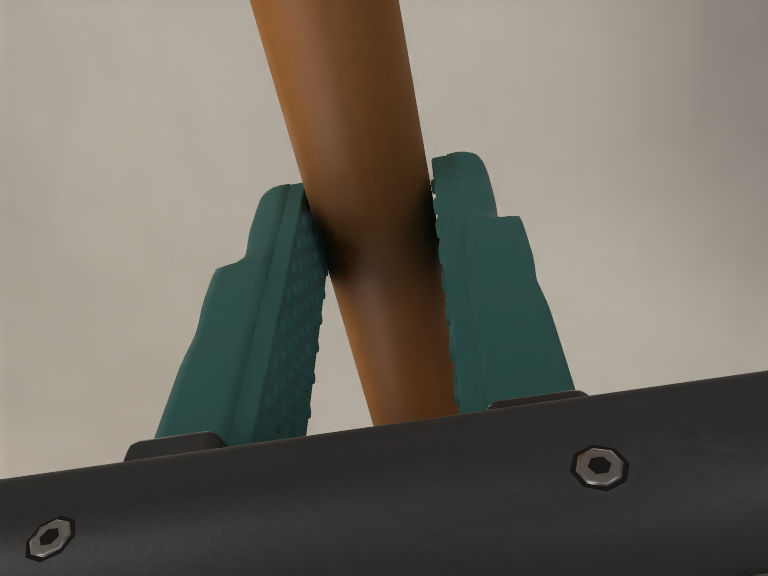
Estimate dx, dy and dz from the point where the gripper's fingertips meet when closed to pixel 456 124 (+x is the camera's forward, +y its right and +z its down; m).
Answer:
(0.110, 0.029, -0.044)

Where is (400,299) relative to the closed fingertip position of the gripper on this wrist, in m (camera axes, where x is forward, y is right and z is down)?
(-0.008, 0.005, 0.020)

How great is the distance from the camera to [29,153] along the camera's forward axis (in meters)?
0.269

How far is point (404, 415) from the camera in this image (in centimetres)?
16.4

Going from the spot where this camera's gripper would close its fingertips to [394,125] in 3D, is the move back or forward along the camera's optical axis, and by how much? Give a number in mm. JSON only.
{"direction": "back", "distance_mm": 27}

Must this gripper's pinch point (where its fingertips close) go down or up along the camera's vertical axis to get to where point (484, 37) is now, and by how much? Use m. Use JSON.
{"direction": "up", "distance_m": 0.070}

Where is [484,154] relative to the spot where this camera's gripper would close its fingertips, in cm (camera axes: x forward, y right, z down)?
(11.7, 4.0, -3.4)

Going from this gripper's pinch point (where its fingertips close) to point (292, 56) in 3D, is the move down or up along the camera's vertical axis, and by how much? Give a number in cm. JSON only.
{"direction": "up", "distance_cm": 2.2}

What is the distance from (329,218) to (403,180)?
17 millimetres

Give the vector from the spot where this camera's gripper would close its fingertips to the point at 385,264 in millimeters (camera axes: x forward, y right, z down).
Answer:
(-13, 2, 13)

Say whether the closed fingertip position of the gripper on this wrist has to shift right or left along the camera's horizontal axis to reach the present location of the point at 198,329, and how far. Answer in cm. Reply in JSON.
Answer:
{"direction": "left", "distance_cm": 2.8}

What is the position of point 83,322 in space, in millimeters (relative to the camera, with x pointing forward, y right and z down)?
(318, -138, 16)

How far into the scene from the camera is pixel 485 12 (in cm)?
23.8

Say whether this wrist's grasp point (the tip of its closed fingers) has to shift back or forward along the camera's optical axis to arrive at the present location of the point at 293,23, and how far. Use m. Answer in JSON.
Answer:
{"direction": "back", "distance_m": 0.039}

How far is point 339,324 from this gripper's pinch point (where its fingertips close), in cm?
17.1

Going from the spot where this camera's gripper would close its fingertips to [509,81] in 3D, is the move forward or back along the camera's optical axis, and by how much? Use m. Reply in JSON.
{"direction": "forward", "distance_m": 0.100}

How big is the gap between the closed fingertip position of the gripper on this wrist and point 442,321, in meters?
0.029

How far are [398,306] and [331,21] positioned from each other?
0.059m

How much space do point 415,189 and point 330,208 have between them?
0.055 ft

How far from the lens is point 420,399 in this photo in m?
0.161
